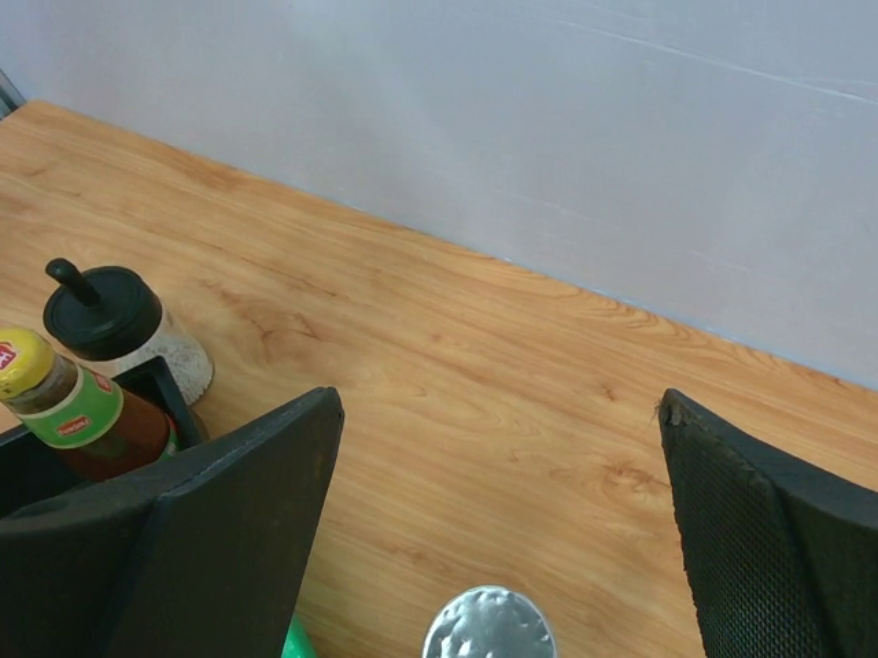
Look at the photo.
Q1. depth of the sauce bottle at x=109, y=431
A1. 311 millimetres

Q2. Which side of the fingers is the sauce bottle at x=109, y=431 on, and how far over?
A2. 212 millimetres to the left

